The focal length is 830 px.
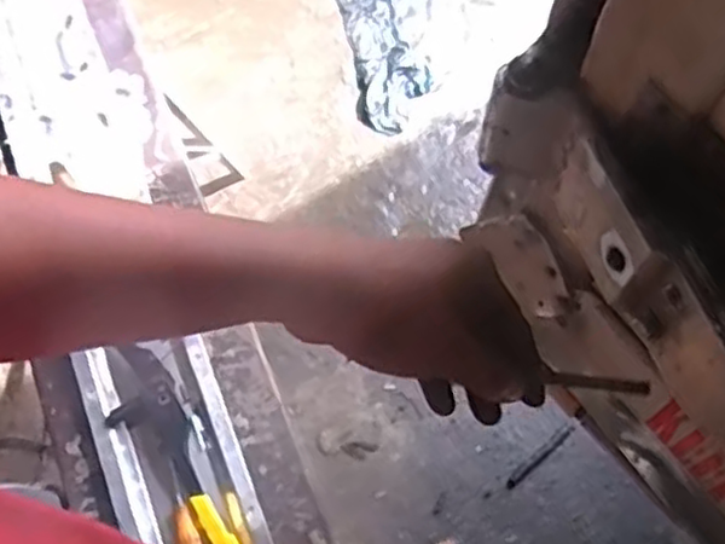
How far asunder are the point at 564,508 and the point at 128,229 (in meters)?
1.232

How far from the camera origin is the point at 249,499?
37.89 inches

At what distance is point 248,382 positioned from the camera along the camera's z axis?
1.026 metres

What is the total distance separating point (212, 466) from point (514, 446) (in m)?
0.687

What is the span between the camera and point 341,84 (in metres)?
1.833

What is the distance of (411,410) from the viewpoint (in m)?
1.517

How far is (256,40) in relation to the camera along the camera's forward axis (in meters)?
1.866

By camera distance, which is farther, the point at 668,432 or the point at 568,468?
the point at 568,468

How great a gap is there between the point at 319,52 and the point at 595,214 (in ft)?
4.807

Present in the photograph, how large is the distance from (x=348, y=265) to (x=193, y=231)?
7.6 cm

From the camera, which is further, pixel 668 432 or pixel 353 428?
pixel 353 428

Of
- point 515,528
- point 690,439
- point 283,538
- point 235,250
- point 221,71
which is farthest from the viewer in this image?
point 221,71

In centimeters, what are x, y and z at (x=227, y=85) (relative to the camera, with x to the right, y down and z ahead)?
(-29.0, -40.2, 178.8)

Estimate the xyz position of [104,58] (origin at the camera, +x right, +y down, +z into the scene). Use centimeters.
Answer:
(-37.3, -30.9, 120.3)

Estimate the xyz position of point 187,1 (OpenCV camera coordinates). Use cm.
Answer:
(-40.3, -62.3, 191.5)

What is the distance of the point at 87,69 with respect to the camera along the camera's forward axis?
1208 millimetres

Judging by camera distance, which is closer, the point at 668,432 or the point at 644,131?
the point at 644,131

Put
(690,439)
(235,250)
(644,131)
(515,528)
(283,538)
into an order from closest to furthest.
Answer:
1. (235,250)
2. (644,131)
3. (690,439)
4. (283,538)
5. (515,528)

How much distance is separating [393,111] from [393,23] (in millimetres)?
254

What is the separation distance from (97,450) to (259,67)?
108.5 centimetres

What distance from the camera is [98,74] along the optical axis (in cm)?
120.1

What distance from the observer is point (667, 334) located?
0.463 meters

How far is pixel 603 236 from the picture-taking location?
47.9 cm
